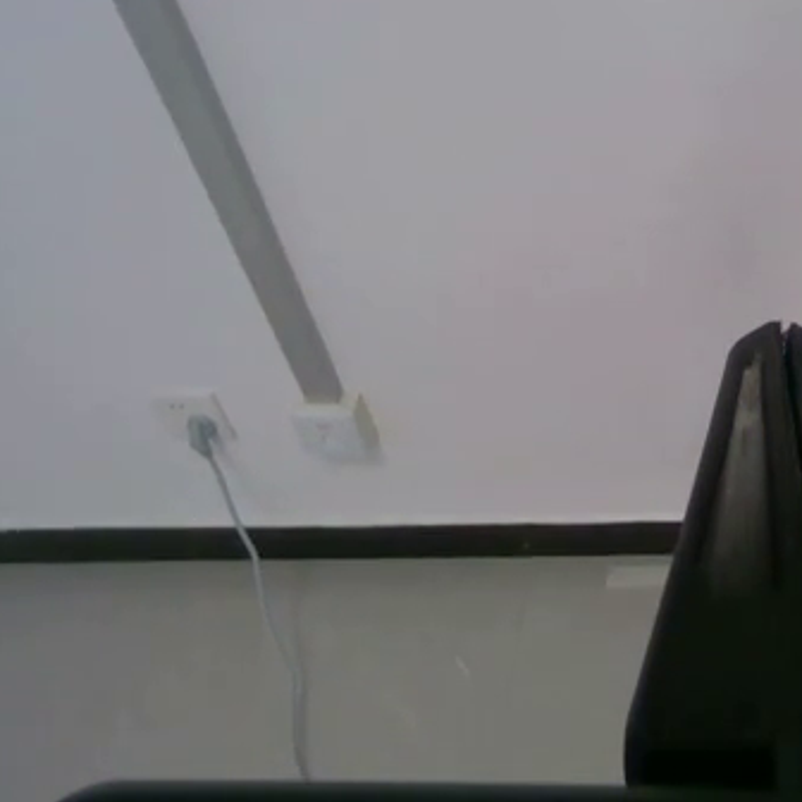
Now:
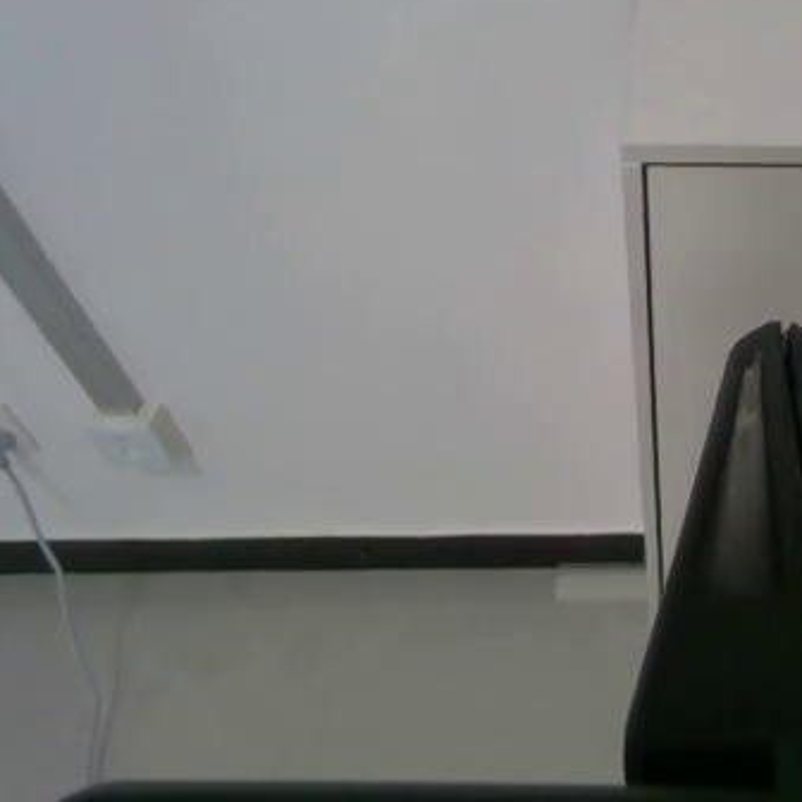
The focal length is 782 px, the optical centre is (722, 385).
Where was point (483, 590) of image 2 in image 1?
[645, 575]
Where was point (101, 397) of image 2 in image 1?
[308, 387]
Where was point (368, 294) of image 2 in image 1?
[583, 285]
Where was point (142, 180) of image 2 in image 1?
[389, 176]
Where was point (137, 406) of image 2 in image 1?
[338, 396]
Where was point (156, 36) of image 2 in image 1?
[430, 38]
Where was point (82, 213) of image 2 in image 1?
[327, 210]
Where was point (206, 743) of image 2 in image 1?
[398, 721]
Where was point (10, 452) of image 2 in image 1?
[213, 440]
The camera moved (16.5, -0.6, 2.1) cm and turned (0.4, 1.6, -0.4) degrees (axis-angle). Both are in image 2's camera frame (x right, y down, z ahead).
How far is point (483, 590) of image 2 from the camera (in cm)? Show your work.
Same point in image 1: (645, 575)
Lens distortion: small
With the camera's turn undone = (645, 575) rotated by (-0.4, -1.6, 0.4) degrees = (621, 581)
Parallax in x = 621 - 483 = 138 px
Pixels from centre = 621 - 722 = -101 px
Depth = (focal length * move right - pixels from centre * move ahead) / parallax = (782 * 16.5 - (-101) * 2.1) / 138 = (12903 - (-212.1)) / 138 = 13115.1 / 138 = 95.0 cm
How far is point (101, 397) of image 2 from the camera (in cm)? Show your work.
Same point in image 1: (308, 387)
Lens distortion: too large to triangulate
Estimated depth: about 73.4 cm
